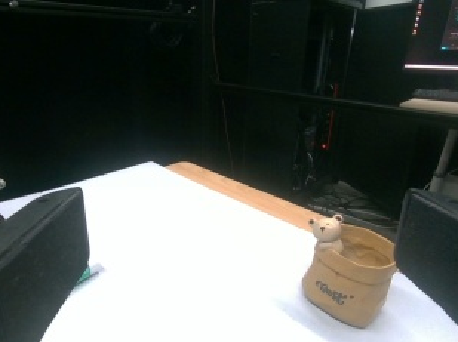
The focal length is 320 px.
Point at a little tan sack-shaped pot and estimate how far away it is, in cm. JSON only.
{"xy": [352, 276], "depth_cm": 29.8}
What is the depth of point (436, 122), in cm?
94.1
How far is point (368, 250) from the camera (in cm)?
34.9
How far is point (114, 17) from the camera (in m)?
1.150
